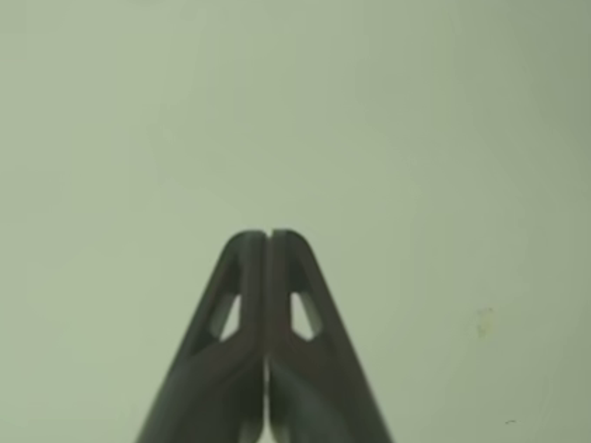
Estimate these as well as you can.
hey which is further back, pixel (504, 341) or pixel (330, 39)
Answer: pixel (504, 341)
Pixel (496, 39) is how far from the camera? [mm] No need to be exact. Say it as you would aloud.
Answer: five hundred eighty-five millimetres
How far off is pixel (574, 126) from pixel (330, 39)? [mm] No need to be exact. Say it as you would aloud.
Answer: two hundred forty-three millimetres
